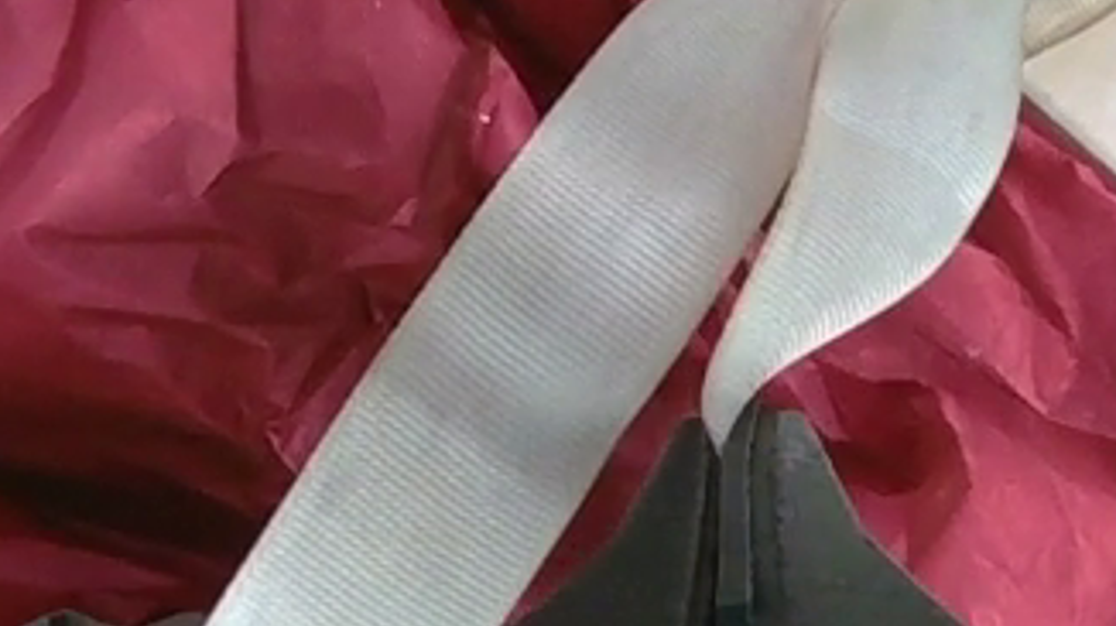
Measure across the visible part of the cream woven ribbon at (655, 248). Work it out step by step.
Physical size ≈ 3.5 cm
Edges: (536, 135), (781, 368)
Apparent size = √((781 - 536)² + (368 - 135)²) = 338 px
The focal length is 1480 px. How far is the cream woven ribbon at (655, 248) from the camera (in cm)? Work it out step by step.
Depth = focal length × physical size / apparent size = 1480 × 3.5 / 338 = 15.3 cm
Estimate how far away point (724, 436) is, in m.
0.149
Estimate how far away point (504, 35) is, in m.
0.181
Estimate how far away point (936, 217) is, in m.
0.161
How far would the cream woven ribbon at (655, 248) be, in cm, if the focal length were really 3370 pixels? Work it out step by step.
Depth = focal length × physical size / apparent size = 3370 × 3.5 / 338 = 34.9 cm
